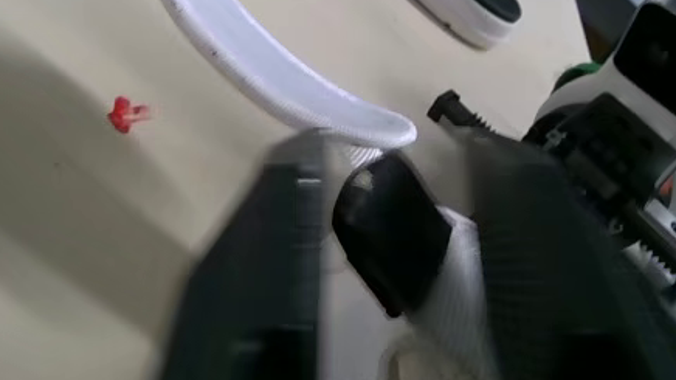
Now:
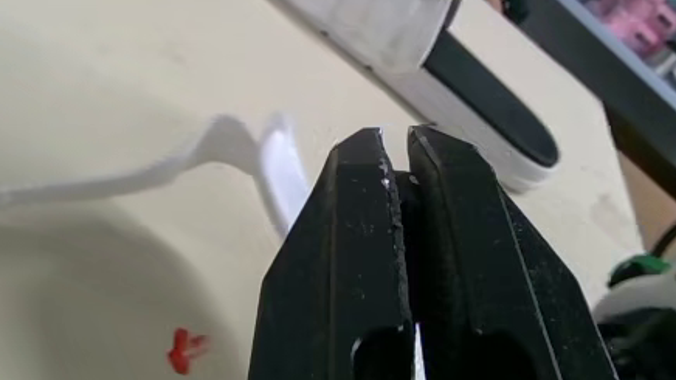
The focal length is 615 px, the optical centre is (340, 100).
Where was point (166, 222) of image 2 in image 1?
[109, 13]
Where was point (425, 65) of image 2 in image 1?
out of view
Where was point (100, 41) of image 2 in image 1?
out of view
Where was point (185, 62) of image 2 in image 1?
out of view
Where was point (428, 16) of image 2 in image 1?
out of view
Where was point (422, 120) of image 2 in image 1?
out of view
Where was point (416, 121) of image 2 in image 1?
out of view
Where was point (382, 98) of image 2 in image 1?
out of view
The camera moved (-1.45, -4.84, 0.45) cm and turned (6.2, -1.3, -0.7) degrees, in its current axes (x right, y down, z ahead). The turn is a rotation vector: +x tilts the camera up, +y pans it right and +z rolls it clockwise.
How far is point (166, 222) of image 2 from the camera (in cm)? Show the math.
In image 1: (109, 13)
Lens distortion: small
Corrected for the turn = (109, 13) rotated by (-6.2, 1.3, 0.7) degrees = (128, 78)
Parallax in y = 78 - 222 = -144 px
Pixels from centre = 78 - 100 = -22 px
Depth = (focal length × move down - pixels from centre × move ahead) / parallax = (615 × (-4.84) - (-22) × 0.45) / (-144) = (-2976.6 - (-9.9)) / (-144) = -2966.7 / (-144) = 20.6 cm
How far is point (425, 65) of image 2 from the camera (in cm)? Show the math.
In image 1: out of view, so can't triangulate
Estimated depth ≈ 36.9 cm
